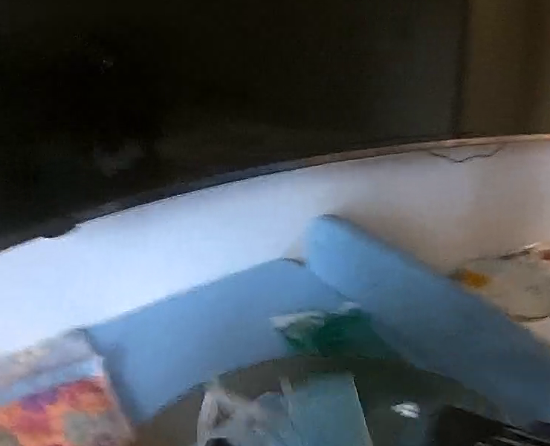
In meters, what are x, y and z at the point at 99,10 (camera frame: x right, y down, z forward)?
(-0.116, -0.146, 0.265)

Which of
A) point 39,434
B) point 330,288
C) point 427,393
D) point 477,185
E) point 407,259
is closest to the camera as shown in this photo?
point 427,393

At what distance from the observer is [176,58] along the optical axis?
12.07 inches

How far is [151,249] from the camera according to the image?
1.509 feet

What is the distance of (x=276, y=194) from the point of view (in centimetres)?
52.0

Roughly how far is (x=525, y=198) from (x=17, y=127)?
88.4 cm

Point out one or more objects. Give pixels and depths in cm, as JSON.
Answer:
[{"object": "large dark television", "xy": [271, 22], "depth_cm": 33.3}]

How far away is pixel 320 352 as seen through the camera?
394mm

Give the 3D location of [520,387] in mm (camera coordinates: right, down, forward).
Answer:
(195, 123, 307)

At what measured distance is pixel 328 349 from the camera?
39.6cm

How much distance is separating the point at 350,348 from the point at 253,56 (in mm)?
266

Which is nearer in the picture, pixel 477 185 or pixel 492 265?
pixel 477 185

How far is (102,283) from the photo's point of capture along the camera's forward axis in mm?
442

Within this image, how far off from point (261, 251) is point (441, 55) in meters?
0.30

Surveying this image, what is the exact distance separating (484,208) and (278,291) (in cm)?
47.1

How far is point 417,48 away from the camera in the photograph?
1.369 feet

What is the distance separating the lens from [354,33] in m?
0.38

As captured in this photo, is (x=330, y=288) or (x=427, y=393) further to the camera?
(x=330, y=288)
